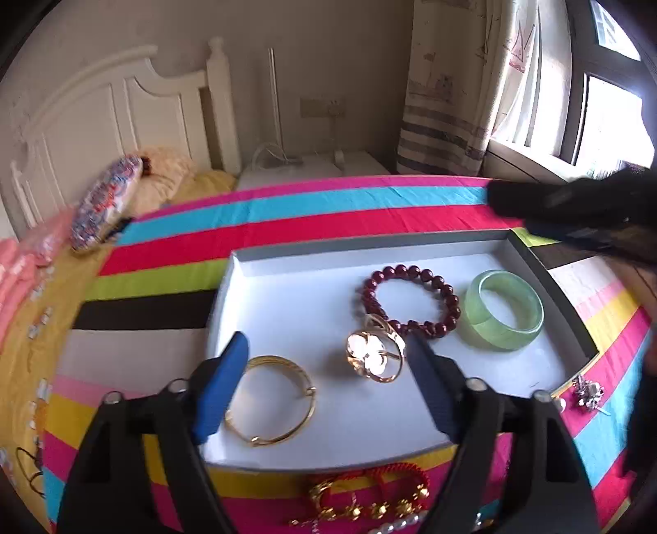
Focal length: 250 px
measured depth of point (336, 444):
122 millimetres
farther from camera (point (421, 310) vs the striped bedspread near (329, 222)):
The striped bedspread near (329, 222)
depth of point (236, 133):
845 millimetres
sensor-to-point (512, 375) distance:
141 millimetres
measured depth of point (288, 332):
182 millimetres
